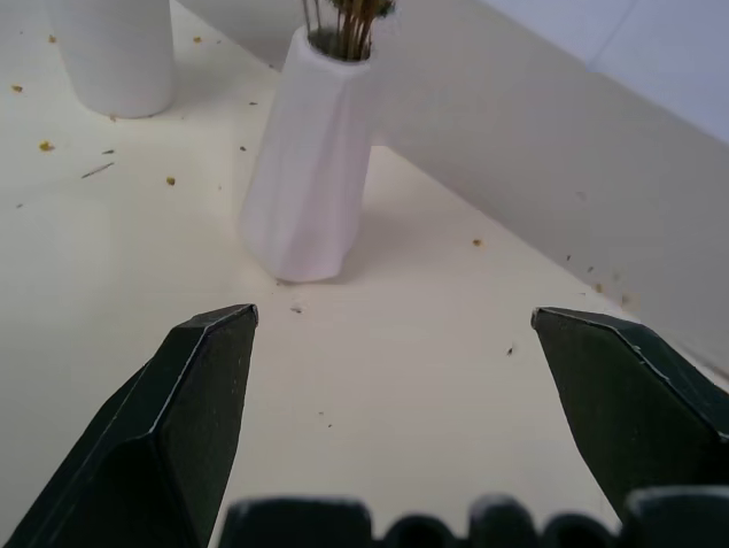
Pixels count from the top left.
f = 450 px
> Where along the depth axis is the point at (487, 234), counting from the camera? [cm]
39.3 cm
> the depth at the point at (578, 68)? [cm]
63.3 cm
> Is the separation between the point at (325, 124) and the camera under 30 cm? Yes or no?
yes
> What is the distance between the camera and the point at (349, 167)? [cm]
24.3 cm
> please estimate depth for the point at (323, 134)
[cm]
22.2 cm
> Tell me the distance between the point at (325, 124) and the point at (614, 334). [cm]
17.6 cm
